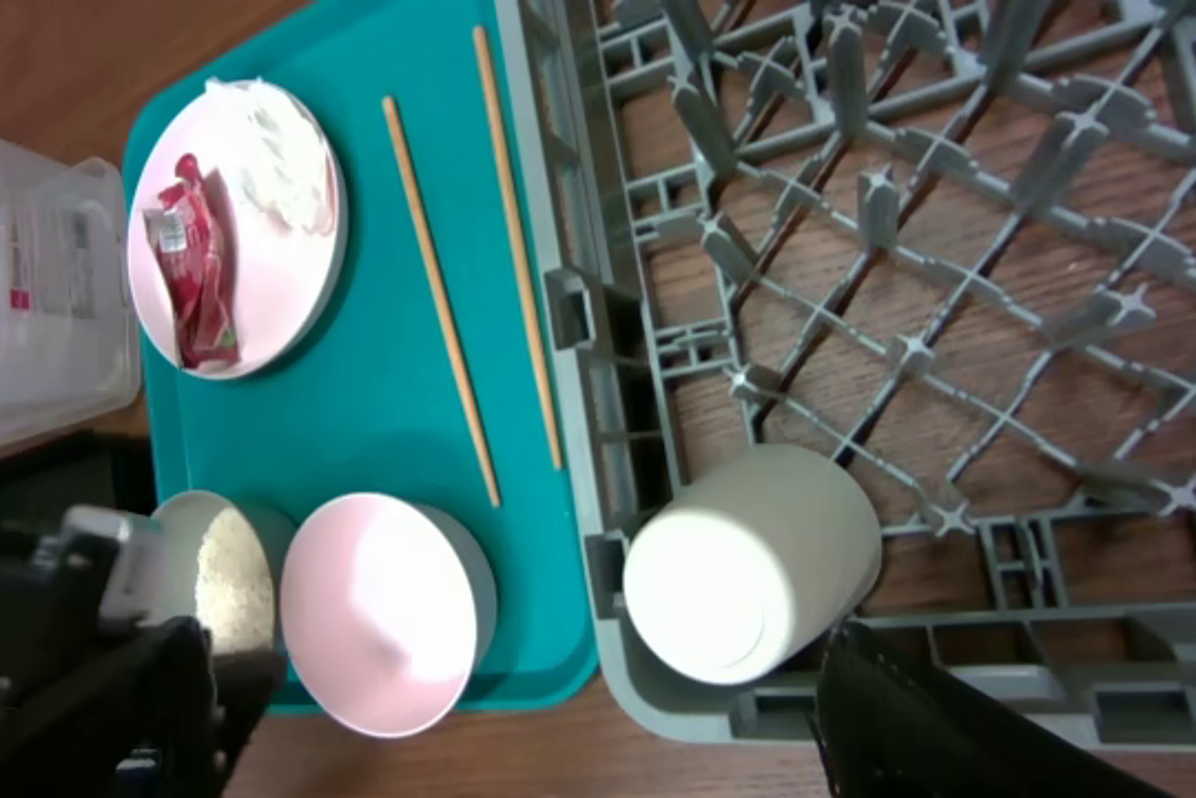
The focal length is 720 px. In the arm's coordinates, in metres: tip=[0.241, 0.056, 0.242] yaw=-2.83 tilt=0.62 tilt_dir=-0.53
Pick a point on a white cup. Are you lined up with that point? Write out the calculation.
White cup: at (751, 564)
Going straight down, the gripper lands at: (707, 522)
Offset right in the image ≈ 0.012 m
Offset up in the image ≈ -0.011 m
Image right, in the arm's axes = (cos(yaw), sin(yaw)) = (cos(-2.83), sin(-2.83)) = (-0.952, -0.307)
Image up, in the arm's axes = (-sin(yaw), cos(yaw)) = (0.307, -0.952)
Move = offset right × image right + offset up × image up = 0.012 × (-0.952, -0.307) + (-0.011) × (0.307, -0.952) = (-0.015, 0.007) m
Goal = tip + move = (0.241, 0.056) + (-0.015, 0.007) = (0.226, 0.063) m
Length of the move = √((-0.015)² + 0.007²) = 0.017 m
Lined up (within 0.02 m)? 0.017 < 0.02, so yes
